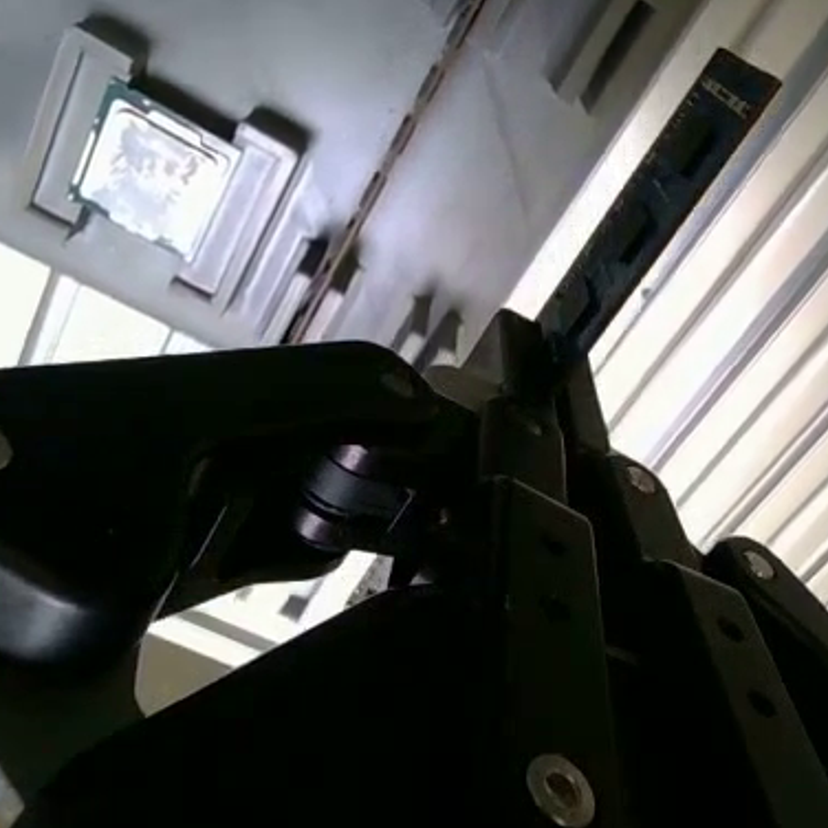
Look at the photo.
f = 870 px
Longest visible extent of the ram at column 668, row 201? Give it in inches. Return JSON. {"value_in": 2.1}
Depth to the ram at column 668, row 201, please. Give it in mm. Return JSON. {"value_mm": 128}
